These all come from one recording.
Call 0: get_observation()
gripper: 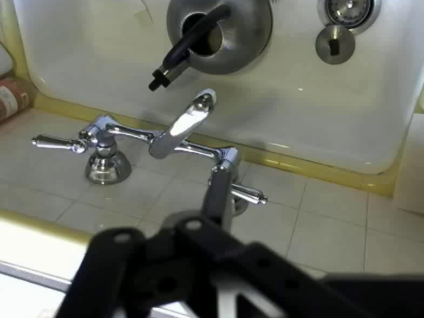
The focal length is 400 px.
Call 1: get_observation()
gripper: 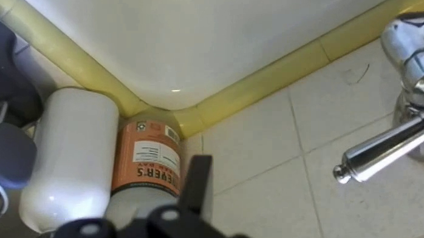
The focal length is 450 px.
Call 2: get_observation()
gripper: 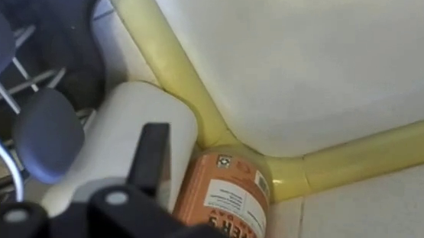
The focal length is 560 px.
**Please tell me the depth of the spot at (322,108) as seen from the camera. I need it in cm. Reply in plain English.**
Around 41.7 cm.

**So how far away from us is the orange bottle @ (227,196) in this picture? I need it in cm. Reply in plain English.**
About 35.6 cm.

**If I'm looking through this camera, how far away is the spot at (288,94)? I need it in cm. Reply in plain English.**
I'd estimate 43.3 cm.

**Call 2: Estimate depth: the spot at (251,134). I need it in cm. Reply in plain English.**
Maybe 42.3 cm.

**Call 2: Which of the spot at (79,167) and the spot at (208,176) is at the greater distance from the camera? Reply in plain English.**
My answer is the spot at (208,176).

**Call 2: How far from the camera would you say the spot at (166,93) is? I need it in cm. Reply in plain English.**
Its depth is about 39.2 cm.

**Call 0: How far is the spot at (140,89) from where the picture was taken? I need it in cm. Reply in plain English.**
It's roughly 83.9 cm from the lens.

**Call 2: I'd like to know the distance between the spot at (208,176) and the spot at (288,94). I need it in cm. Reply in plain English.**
10.2 cm or so.

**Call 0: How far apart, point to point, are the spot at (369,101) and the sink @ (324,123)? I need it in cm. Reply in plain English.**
roughly 10.2 cm

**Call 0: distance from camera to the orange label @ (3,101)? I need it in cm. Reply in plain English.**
Looks like 76.7 cm.

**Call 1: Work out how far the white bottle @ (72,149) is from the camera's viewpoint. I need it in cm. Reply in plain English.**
I'd say 38.8 cm.

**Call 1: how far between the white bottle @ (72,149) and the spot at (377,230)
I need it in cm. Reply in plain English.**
Approximately 25.5 cm.

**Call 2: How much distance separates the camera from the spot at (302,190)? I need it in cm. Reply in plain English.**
Roughly 41.9 cm from the viewpoint.

